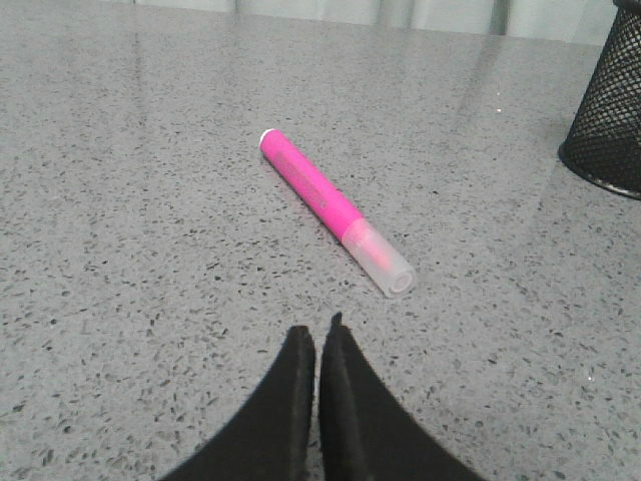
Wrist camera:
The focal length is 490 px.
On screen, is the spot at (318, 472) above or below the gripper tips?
The spot at (318, 472) appears below the gripper tips in the picture.
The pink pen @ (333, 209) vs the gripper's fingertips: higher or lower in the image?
The pink pen @ (333, 209) is higher in the image.
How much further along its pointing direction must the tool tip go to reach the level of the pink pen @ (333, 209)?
It's 11.7cm.
